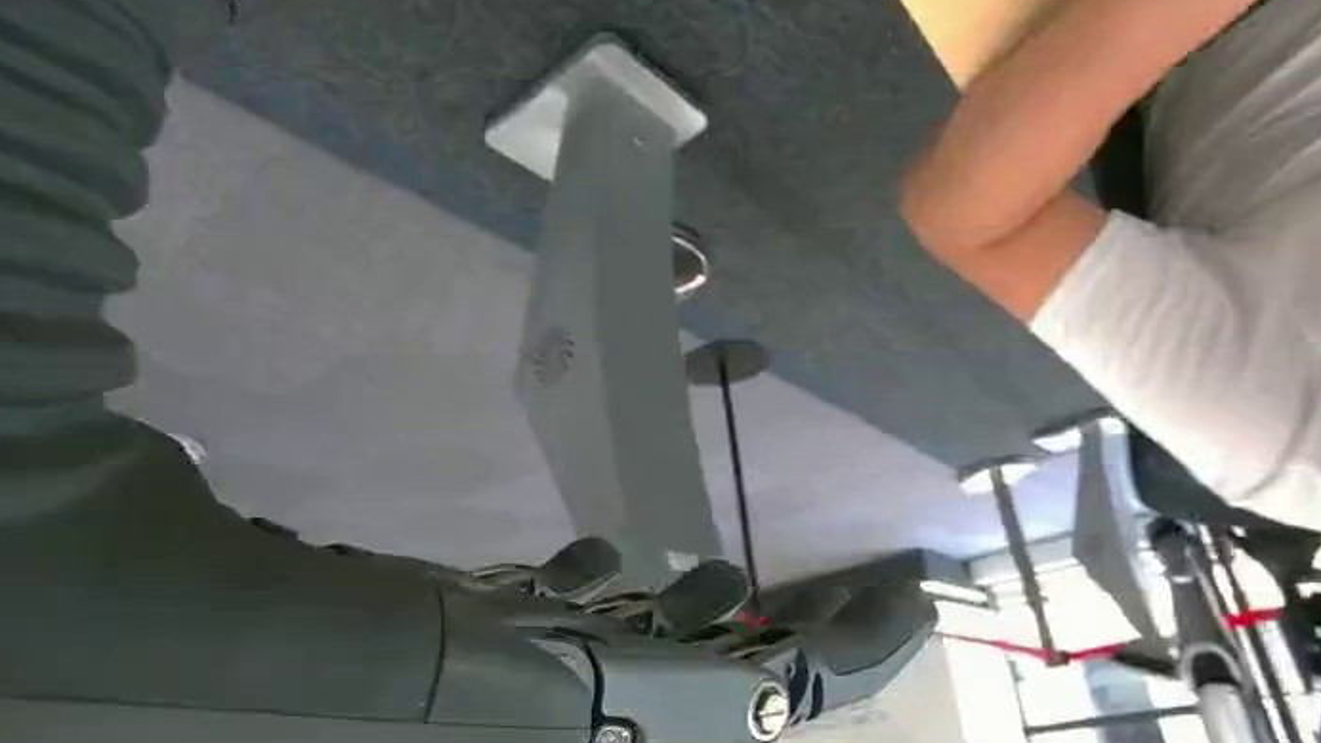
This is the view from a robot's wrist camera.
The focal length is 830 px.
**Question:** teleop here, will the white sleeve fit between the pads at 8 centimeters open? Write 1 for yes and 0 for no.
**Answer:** 0

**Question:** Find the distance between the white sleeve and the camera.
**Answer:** Looks like 58.4 centimeters.

